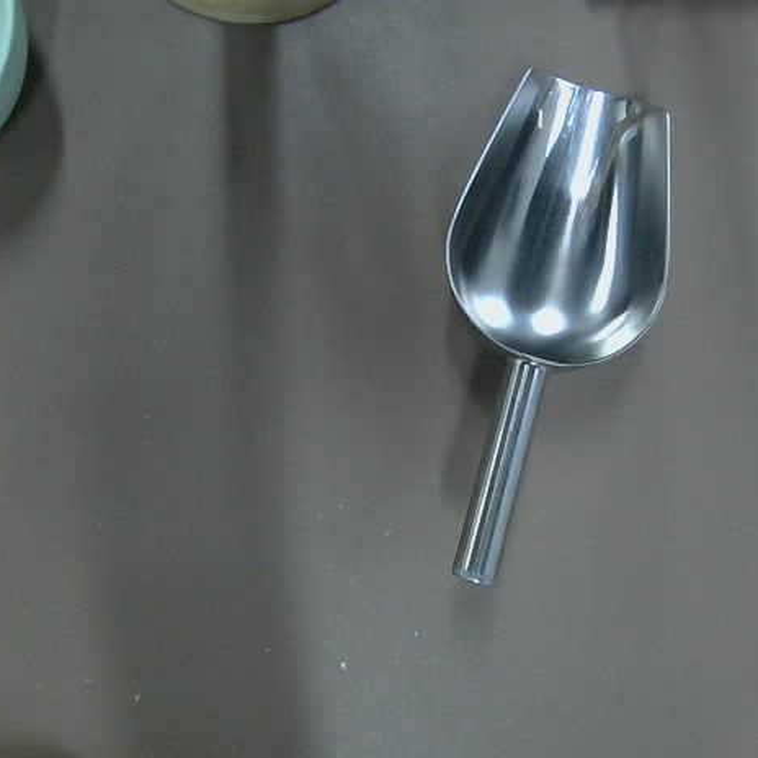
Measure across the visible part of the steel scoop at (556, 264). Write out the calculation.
Real span ≈ 23.7 cm
Edges: (461, 578), (608, 93)
Apparent span = √((608 − 461)² + (578 − 93)²) = 507 px
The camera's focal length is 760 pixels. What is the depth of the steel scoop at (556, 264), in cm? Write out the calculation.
Distance from the camera = focal length × real span / apparent span = 760 × 23.7 / 507 = 35.5 cm
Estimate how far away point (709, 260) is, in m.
0.372
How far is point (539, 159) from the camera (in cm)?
34.8
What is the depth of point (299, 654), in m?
0.359
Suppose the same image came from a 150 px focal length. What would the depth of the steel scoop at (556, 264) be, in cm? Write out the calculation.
Distance from the camera = focal length × real span / apparent span = 150 × 23.7 / 507 = 7.0 cm
